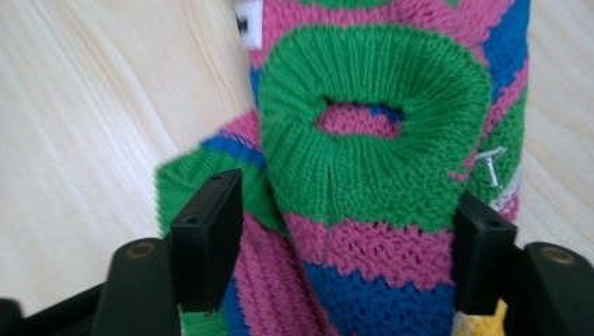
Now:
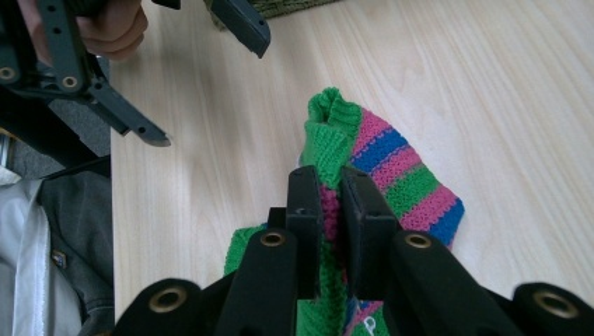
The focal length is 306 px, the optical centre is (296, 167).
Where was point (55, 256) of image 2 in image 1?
out of view
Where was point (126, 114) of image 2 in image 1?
moved
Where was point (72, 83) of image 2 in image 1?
moved
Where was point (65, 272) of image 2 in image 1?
out of view
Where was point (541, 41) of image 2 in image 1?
out of view
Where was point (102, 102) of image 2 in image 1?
moved
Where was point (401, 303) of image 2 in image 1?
on the gripper
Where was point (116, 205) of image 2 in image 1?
out of view
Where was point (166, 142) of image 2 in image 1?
moved
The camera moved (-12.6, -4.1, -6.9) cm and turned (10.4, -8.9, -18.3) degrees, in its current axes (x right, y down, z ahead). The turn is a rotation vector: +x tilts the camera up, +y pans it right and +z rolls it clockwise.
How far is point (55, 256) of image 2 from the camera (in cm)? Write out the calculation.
Same point in image 1: out of view, so can't triangulate
Estimated depth ≈ 29.5 cm
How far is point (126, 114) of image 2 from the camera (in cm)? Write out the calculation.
Same point in image 1: it moved, so can't triangulate
Estimated depth ≈ 14.1 cm
